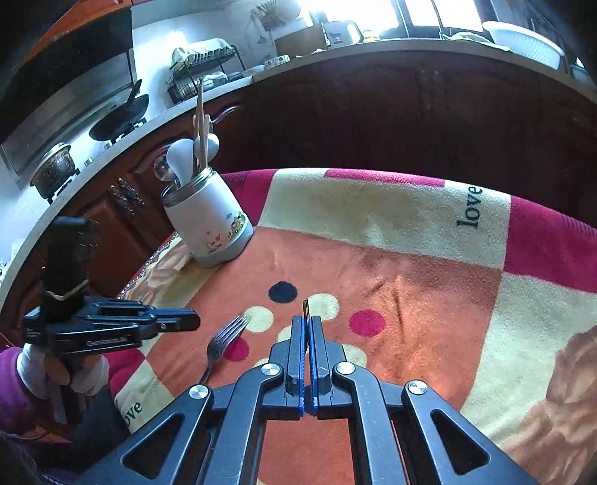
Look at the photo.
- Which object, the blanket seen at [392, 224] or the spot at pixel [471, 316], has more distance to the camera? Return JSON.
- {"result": "blanket seen at [392, 224]"}
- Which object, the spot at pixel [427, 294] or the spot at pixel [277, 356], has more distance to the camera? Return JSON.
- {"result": "spot at pixel [427, 294]"}
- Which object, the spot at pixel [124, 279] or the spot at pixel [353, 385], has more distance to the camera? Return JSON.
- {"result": "spot at pixel [124, 279]"}
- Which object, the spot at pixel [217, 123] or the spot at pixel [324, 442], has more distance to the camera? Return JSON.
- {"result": "spot at pixel [217, 123]"}
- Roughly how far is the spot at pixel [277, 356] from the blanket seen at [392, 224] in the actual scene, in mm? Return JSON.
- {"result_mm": 210}
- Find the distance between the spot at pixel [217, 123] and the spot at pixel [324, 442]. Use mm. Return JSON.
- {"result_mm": 1103}
